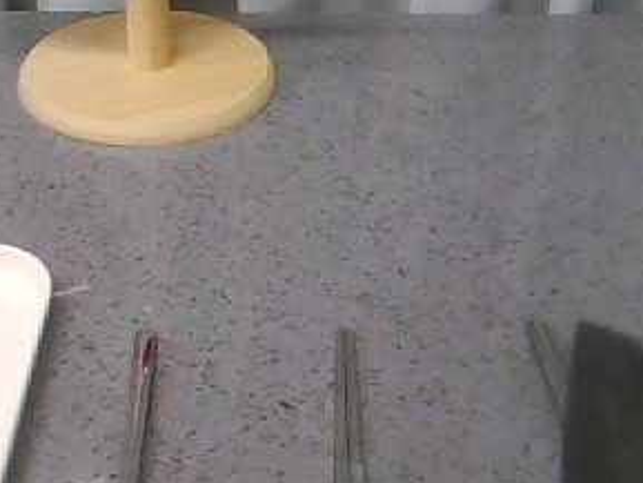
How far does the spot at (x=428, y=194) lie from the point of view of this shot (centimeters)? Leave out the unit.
55.1

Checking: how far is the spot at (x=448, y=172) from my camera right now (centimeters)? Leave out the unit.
56.9

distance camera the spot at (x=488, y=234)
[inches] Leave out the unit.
20.7

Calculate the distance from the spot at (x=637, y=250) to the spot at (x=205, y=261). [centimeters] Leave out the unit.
19.8

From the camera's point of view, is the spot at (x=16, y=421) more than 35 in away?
Nope

